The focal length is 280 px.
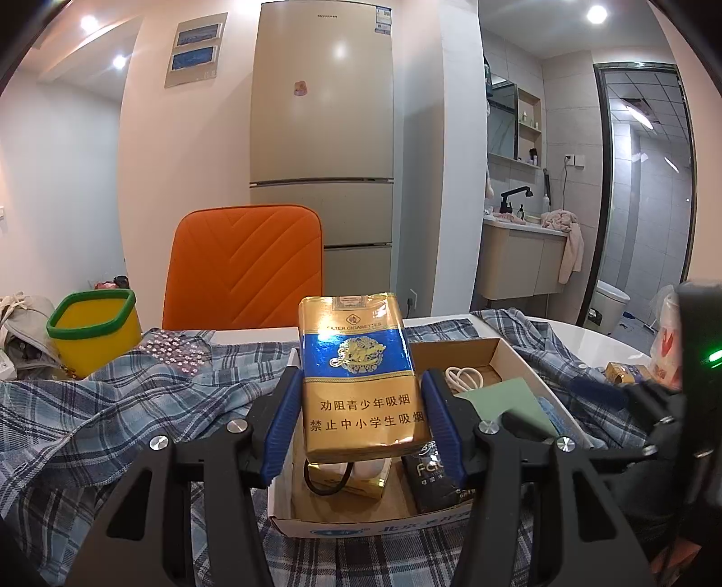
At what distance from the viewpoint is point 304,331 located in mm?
134

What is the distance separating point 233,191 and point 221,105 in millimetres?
503

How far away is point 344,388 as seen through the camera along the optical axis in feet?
0.37

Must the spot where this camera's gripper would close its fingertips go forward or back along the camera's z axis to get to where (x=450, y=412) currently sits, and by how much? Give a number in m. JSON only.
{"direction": "back", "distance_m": 0.047}

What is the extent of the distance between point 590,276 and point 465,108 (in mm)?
1395

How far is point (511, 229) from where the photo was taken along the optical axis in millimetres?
1215

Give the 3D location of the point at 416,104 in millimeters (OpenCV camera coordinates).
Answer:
(296, -1024, 1154)

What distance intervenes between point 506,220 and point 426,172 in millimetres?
540

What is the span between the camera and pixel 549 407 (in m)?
0.18

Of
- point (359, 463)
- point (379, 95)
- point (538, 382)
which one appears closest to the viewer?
point (359, 463)

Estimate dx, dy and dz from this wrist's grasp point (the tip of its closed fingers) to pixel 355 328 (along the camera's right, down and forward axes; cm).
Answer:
(-0.2, -2.2, 0.6)

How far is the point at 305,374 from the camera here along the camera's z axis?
0.382 ft

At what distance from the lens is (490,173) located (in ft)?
5.07

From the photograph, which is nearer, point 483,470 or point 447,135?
point 483,470

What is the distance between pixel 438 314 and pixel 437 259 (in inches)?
10.97

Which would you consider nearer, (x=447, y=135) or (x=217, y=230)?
(x=217, y=230)

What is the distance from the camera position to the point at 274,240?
434 millimetres

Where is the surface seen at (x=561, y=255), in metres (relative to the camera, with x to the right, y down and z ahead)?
(1.258, -0.285, 1.384)

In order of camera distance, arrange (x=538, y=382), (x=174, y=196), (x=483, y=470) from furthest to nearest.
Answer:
(x=174, y=196) → (x=538, y=382) → (x=483, y=470)

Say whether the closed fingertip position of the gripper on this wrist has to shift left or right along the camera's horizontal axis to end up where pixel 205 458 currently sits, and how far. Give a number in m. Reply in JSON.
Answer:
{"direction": "left", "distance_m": 0.042}

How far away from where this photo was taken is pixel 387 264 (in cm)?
108.1

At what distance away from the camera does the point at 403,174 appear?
1.44 meters

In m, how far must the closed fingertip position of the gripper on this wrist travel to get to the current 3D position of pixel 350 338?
0.02

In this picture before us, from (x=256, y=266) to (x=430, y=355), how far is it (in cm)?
31.7

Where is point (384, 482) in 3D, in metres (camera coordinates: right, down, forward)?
(0.018, 0.128, 0.165)

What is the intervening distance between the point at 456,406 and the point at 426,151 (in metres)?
1.34

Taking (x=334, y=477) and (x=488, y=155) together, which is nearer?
(x=334, y=477)
